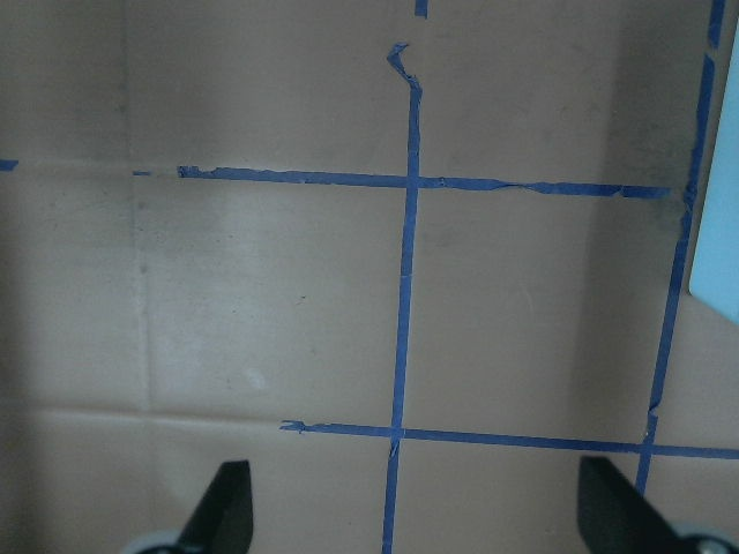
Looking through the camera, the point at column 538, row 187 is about 46.4cm away.
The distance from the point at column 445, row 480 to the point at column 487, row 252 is 23.2cm.
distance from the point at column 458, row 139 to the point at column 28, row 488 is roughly 56.4cm
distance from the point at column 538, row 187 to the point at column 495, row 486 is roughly 29.3cm
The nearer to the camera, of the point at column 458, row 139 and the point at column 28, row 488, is the point at column 458, row 139.
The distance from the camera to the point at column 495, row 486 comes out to 52.6cm.
